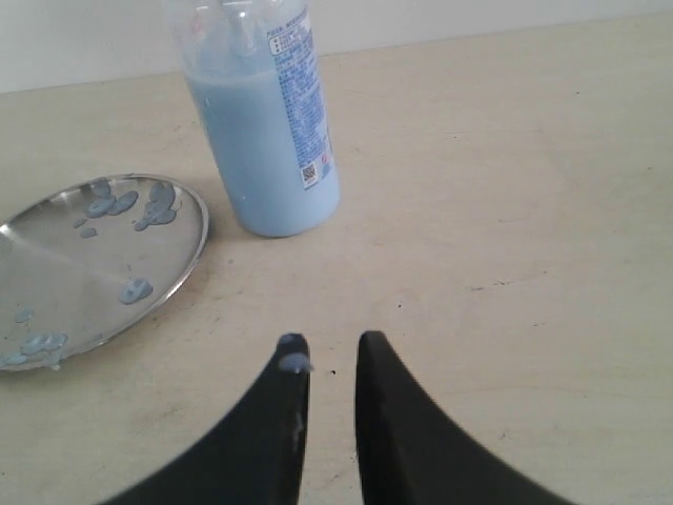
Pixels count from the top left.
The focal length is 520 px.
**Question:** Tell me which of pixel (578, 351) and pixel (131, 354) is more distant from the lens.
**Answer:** Pixel (131, 354) is deeper.

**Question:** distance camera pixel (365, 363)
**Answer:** 10.2 cm or so.

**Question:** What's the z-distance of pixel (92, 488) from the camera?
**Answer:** It's roughly 26.1 cm from the lens.

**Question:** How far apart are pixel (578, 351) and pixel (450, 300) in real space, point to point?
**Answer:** That's roughly 7.4 cm.

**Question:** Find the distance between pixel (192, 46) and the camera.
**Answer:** Looks like 30.7 cm.

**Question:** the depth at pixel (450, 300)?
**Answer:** It's 31.6 cm away.

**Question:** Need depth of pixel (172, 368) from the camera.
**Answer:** Roughly 31.0 cm from the viewpoint.

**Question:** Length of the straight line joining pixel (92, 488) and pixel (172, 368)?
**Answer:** Roughly 7.2 cm in a straight line.

